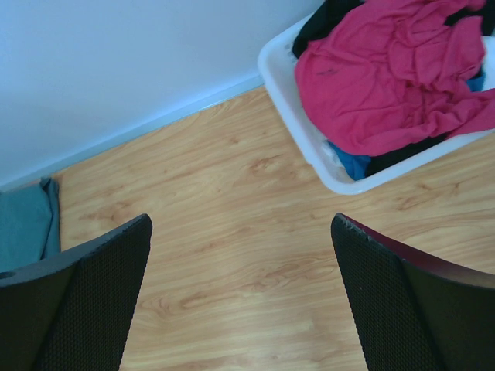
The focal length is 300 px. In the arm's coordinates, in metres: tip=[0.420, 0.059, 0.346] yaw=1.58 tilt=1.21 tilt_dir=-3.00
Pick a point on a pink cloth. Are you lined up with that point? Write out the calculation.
Pink cloth: pixel (382, 84)
Where the gripper would land if lowered straight down: (322, 264)
Offset right in the picture ~ 0.108 m
Offset up in the picture ~ 0.221 m
Picture right, in the arm's axes = (cos(yaw), sin(yaw)) = (cos(1.58), sin(1.58)) = (-0.009, 1.000)
Picture up, in the arm's axes = (-sin(yaw), cos(yaw)) = (-1.000, -0.009)
Move = offset right * picture right + offset up * picture up = 0.108 * (-0.009, 1.000) + 0.221 * (-1.000, -0.009) = (-0.222, 0.106) m
Target = tip + move = (0.420, 0.059) + (-0.222, 0.106) = (0.198, 0.165) m
Length of the move = sqrt((-0.222)**2 + 0.106**2) = 0.246 m
Lined up (within 0.02 m)? 0.246 >= 0.02, so no
